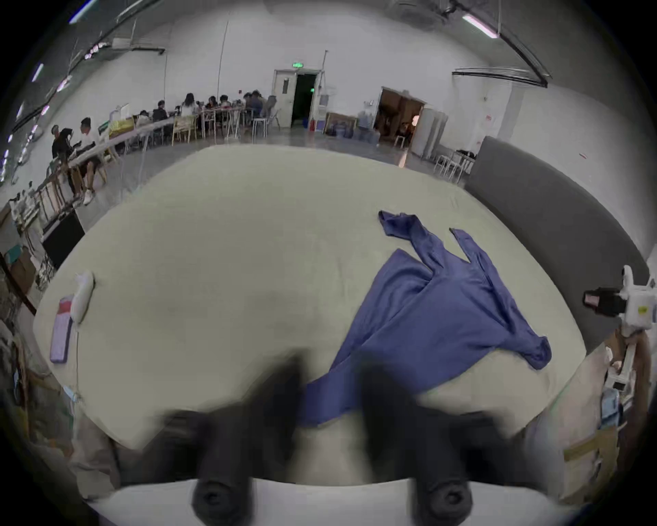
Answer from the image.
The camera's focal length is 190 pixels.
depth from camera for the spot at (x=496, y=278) about 0.437 m
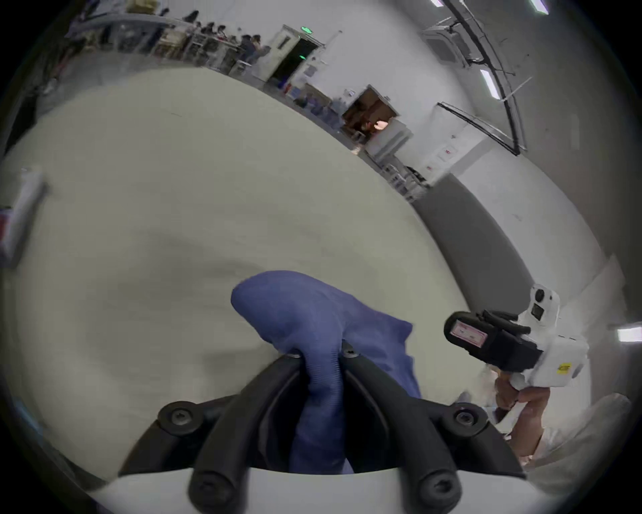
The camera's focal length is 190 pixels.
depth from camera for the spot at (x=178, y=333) about 0.128 m
